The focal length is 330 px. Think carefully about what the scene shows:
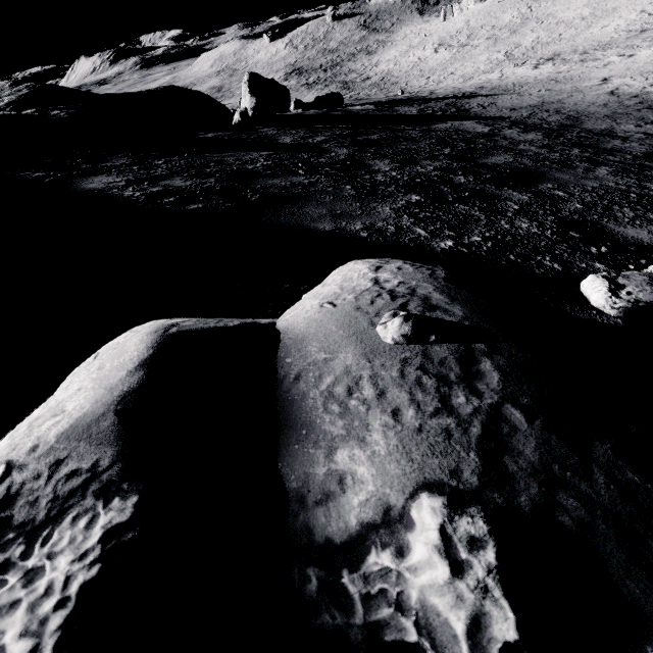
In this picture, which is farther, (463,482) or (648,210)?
(648,210)

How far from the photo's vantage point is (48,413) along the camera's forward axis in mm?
753

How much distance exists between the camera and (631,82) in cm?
1741

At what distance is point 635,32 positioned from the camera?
96.9ft

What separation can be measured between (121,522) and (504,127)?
14165mm

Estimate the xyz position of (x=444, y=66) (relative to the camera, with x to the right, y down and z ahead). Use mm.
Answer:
(16445, -36236, 45562)

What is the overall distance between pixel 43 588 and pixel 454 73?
5405 centimetres

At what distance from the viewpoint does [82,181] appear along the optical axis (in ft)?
13.2

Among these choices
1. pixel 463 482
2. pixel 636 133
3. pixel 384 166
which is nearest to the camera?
pixel 463 482

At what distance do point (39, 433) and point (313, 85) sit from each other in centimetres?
7230

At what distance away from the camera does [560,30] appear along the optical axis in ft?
129

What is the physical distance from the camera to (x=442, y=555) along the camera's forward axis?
1.54 feet

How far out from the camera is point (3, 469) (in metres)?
0.64

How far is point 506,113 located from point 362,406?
17795 mm

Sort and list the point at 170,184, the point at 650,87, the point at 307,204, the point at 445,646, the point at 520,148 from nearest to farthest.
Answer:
the point at 445,646, the point at 307,204, the point at 170,184, the point at 520,148, the point at 650,87

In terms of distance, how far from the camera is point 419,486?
1.85 feet

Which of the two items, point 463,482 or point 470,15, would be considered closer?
point 463,482

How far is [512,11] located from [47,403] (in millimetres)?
78778

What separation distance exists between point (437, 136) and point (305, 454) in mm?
10885

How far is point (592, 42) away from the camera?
32031 millimetres

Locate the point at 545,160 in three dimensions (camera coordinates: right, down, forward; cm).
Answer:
(409, -310, 610)

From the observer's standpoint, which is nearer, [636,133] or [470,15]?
[636,133]

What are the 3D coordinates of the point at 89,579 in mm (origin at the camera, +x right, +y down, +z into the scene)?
(-333, 355, 458)
